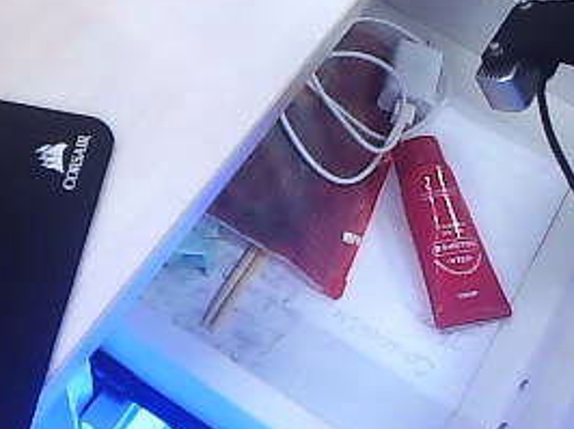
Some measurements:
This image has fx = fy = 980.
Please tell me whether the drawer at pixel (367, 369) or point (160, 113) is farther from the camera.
The more distant is the drawer at pixel (367, 369).
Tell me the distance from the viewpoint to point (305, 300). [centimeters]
60.8 cm, roughly.
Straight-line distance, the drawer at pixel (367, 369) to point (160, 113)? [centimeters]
Somewhere around 22.0 cm.
